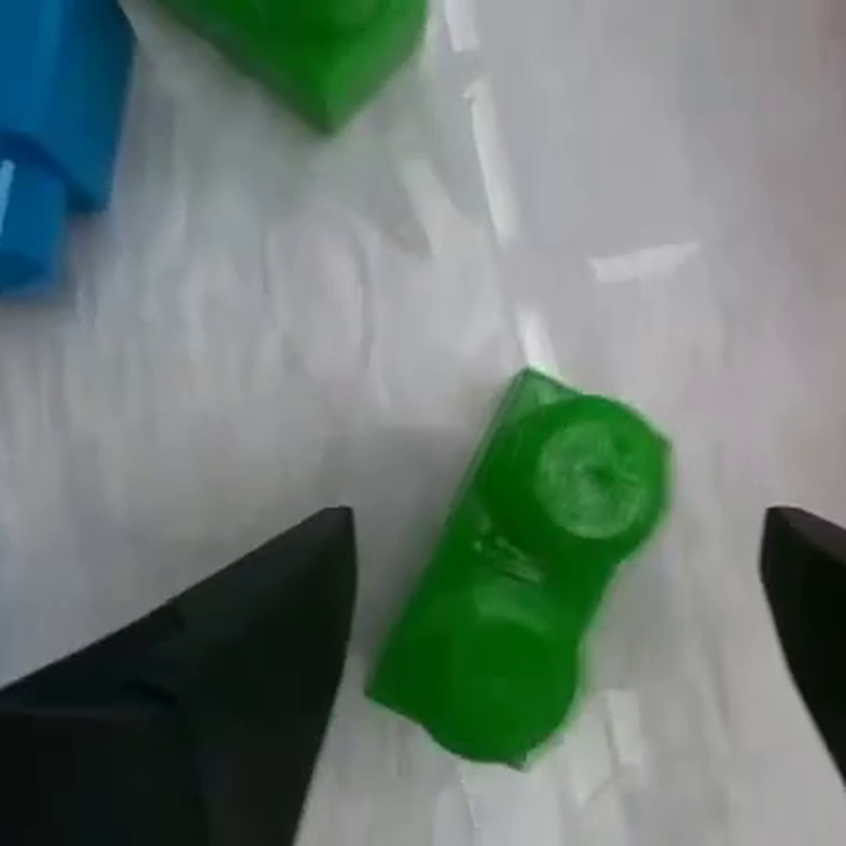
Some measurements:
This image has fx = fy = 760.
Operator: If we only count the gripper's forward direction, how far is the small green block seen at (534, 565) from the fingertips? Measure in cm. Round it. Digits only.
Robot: 1
